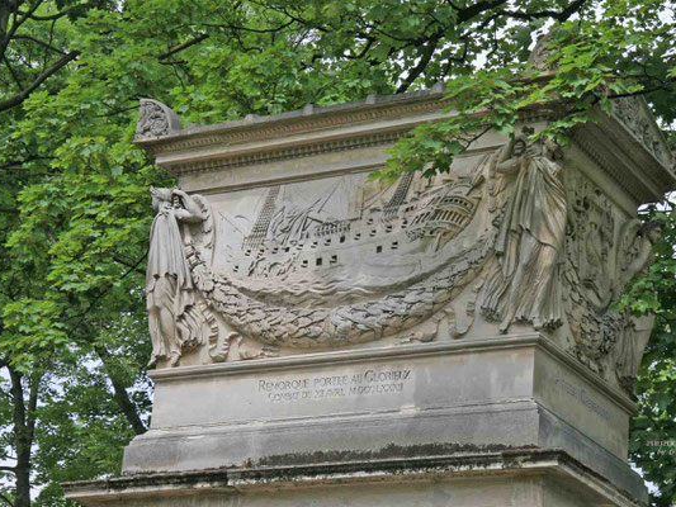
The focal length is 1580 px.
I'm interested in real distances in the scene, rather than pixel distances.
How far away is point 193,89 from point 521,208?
659 centimetres

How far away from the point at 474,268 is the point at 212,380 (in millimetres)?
2467

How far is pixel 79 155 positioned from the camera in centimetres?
1783

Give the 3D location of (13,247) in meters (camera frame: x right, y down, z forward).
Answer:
(-3.94, -0.07, 19.23)

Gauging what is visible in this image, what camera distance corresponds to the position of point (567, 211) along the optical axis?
1255 centimetres

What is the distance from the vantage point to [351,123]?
43.3 feet

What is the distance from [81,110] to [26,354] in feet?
9.62

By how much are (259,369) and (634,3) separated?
4.67 meters

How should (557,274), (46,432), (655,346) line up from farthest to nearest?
(46,432), (655,346), (557,274)

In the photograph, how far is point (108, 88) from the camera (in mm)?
18610

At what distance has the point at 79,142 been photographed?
17690mm

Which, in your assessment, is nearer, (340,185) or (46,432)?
(340,185)

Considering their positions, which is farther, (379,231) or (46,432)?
(46,432)

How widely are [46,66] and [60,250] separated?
5.83m

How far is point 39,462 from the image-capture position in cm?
2442

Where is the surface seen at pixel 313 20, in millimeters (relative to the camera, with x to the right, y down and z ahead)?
(-273, -2635, 17908)

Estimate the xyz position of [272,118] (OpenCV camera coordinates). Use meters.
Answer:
(-0.56, -1.15, 13.46)

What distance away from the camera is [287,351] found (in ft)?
42.7

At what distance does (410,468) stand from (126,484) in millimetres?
2586

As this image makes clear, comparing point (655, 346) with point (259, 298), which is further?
point (655, 346)

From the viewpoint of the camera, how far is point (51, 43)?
23.1m

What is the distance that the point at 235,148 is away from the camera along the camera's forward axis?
540 inches

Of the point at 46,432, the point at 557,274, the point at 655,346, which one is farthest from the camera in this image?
the point at 46,432
